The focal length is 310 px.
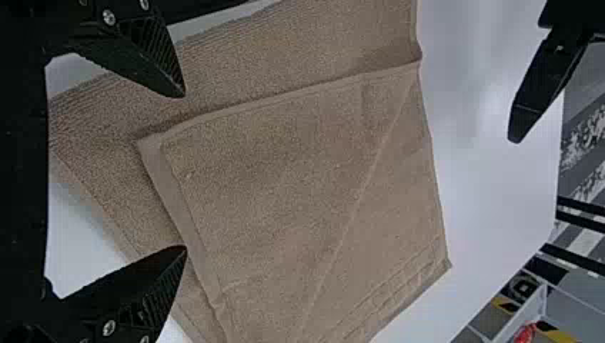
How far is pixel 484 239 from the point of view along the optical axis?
539mm

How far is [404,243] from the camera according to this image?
41.5 cm

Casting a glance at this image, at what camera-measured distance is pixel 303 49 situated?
270mm

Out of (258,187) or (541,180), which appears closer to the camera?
(258,187)

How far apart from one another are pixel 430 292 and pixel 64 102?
51.2 cm

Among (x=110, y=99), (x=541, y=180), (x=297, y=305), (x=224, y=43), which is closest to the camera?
(x=110, y=99)

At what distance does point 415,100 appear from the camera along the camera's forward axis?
0.360 m

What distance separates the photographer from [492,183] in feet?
1.667

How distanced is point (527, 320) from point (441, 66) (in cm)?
200.0

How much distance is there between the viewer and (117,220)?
0.742 feet

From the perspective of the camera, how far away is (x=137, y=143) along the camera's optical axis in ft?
0.726

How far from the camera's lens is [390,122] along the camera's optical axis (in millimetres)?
346

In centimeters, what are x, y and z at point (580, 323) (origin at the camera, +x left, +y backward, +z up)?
(-164.9, -186.3, -92.7)

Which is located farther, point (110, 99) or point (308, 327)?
point (308, 327)

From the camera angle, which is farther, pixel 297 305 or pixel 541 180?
pixel 541 180

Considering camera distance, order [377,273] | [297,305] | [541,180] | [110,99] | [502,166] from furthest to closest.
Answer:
[541,180] → [502,166] → [377,273] → [297,305] → [110,99]

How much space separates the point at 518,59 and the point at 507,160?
16.2 centimetres

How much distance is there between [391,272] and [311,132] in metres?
0.237

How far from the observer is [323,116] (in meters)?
0.297

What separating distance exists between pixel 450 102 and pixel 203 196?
12.86 inches

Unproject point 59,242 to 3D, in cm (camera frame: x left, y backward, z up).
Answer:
(17.3, -21.4, -5.0)

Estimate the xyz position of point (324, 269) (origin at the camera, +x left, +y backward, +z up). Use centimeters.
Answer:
(-2.0, -34.6, -11.1)

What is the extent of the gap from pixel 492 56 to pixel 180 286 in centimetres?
47.4
